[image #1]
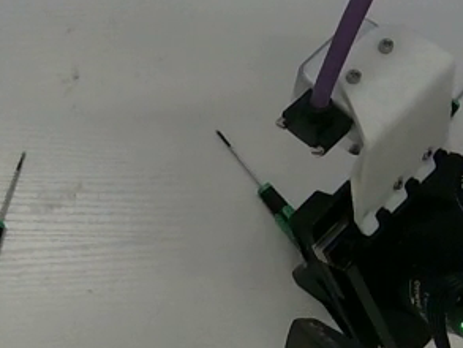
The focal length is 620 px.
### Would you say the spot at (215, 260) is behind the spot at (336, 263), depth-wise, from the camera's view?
yes

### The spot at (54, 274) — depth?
~364 mm

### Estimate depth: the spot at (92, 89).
~409 mm

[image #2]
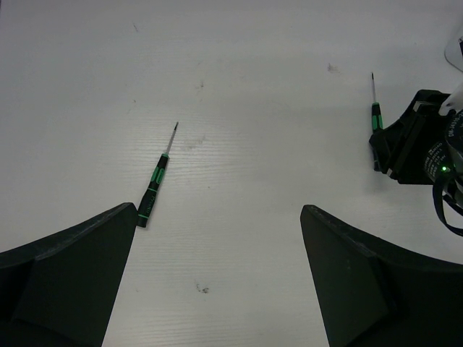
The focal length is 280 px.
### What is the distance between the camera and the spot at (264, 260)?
~358 mm

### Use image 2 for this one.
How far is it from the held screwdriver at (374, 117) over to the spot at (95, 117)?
~384 mm

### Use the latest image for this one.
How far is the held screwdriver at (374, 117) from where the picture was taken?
~393 mm

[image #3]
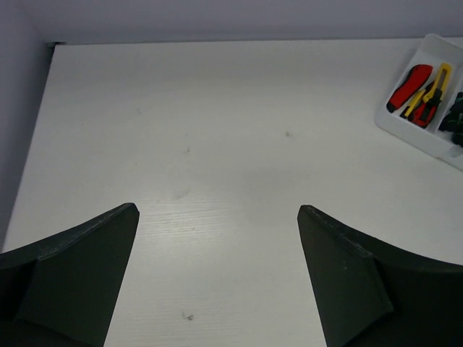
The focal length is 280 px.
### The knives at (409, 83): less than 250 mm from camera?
no

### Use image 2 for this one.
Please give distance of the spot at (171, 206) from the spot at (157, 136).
~95 mm

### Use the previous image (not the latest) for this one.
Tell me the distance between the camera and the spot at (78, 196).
~360 mm

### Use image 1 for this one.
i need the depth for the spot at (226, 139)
~414 mm

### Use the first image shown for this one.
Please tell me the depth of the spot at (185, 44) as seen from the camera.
~432 mm

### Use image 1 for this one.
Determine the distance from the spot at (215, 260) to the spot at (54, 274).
~101 mm

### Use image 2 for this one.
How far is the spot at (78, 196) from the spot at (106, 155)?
~64 mm

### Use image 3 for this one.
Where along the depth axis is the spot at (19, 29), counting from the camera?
~559 mm

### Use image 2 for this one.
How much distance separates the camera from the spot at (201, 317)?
~343 mm

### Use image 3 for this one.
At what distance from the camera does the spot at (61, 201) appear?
~464 mm

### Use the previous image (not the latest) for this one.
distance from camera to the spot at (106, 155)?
~371 mm

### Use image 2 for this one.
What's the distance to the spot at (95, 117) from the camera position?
~379 mm

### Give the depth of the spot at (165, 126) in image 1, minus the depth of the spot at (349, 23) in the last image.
-218 mm

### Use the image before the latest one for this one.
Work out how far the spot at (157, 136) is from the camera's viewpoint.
~378 mm

